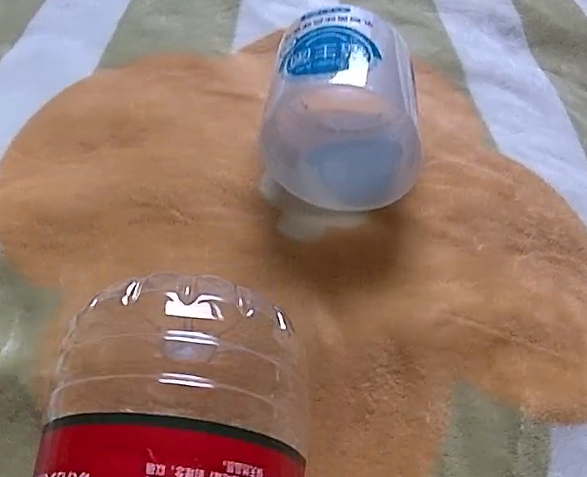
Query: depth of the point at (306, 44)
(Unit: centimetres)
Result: About 19.2 cm.
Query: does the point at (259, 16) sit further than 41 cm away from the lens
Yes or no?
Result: No.
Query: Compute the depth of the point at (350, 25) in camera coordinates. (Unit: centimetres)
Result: About 19.5 cm.
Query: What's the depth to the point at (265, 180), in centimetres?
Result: About 21.1 cm.
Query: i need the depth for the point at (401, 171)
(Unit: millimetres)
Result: About 191 mm.
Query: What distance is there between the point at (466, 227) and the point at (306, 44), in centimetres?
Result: About 9.3 cm.
